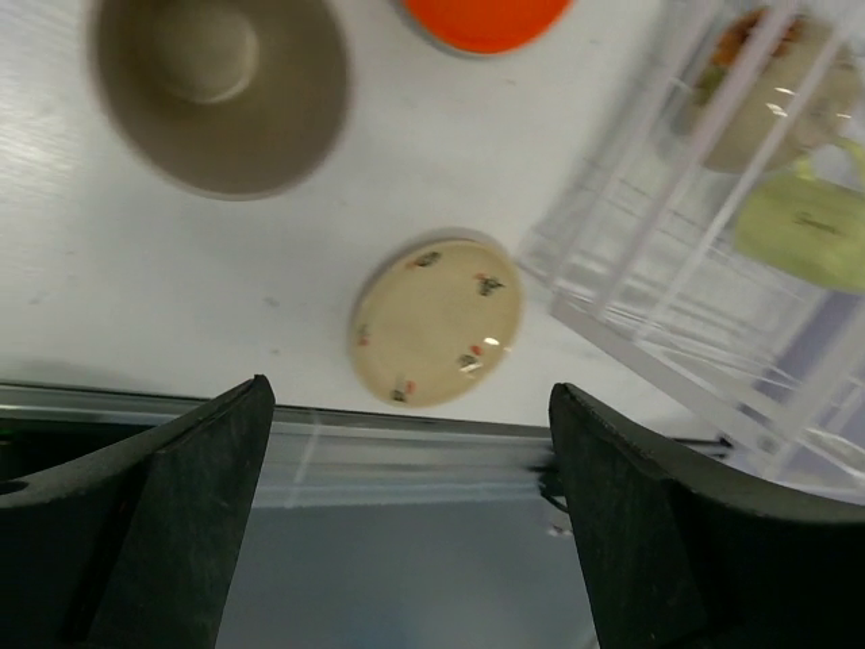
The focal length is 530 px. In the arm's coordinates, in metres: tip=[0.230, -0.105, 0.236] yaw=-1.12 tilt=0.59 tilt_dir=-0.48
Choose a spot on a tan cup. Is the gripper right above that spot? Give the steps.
Tan cup: at (226, 91)
Where the gripper would land: (248, 185)
Gap right in the image ≈ -0.004 m
Gap up in the image ≈ 0.054 m
Image right, in the arm's axes = (cos(yaw), sin(yaw)) = (cos(-1.12), sin(-1.12)) = (0.436, -0.900)
Image up, in the arm's axes = (-sin(yaw), cos(yaw)) = (0.900, 0.436)
Move = gap right * image right + gap up * image up = -0.004 * (0.436, -0.900) + 0.054 * (0.900, 0.436) = (0.047, 0.027) m
Goal = tip + move = (0.230, -0.105) + (0.047, 0.027) = (0.277, -0.078) m
Distance to move = sqrt(0.047^2 + 0.027^2) = 0.054 m
Lined up (within 0.02 m)? 0.054 >= 0.02, so no
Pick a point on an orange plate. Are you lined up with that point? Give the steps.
Orange plate: at (473, 26)
Where the gripper would land: (248, 185)
Gap right in the image ≈ 0.145 m
Gap up in the image ≈ 0.084 m
Image right, in the arm's axes = (cos(yaw), sin(yaw)) = (cos(-1.12), sin(-1.12)) = (0.436, -0.900)
Image up, in the arm's axes = (-sin(yaw), cos(yaw)) = (0.900, 0.436)
Move = gap right * image right + gap up * image up = 0.145 * (0.436, -0.900) + 0.084 * (0.900, 0.436) = (0.139, -0.094) m
Goal = tip + move = (0.230, -0.105) + (0.139, -0.094) = (0.369, -0.199) m
Distance to move = sqrt(0.139^2 + (-0.094)^2) = 0.168 m
Lined up (within 0.02 m)? 0.168 >= 0.02, so no
